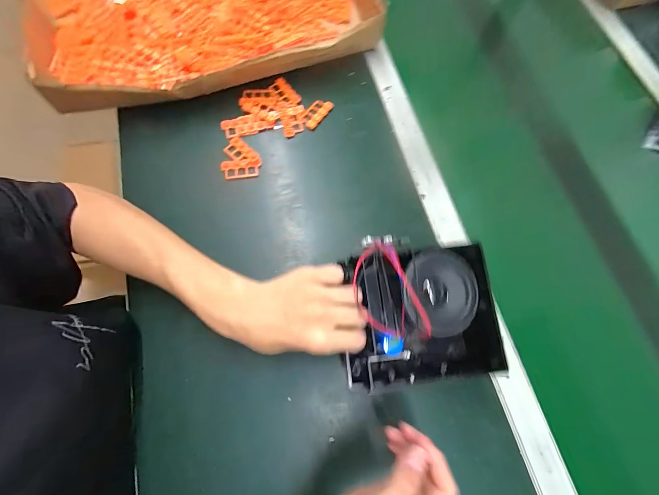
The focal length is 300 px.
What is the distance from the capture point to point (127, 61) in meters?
0.43

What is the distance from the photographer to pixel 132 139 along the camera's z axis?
0.39 meters

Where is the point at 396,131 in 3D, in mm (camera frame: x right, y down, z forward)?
(103, -179, 460)

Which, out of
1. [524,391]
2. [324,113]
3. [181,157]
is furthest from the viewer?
[324,113]

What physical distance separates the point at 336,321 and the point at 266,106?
348mm

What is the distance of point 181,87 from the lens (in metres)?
0.41

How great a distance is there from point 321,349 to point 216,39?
493 mm

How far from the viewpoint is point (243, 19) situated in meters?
0.48

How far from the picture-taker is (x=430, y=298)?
0.952ft

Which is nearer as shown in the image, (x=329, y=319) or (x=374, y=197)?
(x=329, y=319)

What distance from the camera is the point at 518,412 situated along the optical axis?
0.34 metres

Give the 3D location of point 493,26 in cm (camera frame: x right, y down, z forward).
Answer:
(46.2, -62.2, 83.8)

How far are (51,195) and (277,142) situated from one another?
0.26 meters

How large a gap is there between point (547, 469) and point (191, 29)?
0.76m

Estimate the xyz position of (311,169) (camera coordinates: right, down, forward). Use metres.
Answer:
(-0.025, -0.110, 0.423)

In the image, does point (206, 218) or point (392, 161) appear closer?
point (206, 218)

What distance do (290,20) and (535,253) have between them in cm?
75.2

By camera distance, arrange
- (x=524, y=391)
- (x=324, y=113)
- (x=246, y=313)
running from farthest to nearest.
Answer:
(x=324, y=113), (x=524, y=391), (x=246, y=313)

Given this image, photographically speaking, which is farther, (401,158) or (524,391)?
(401,158)

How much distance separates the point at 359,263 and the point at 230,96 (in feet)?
1.16

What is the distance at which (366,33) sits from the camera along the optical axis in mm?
439

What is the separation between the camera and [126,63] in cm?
43.1

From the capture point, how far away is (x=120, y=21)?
45.6 centimetres
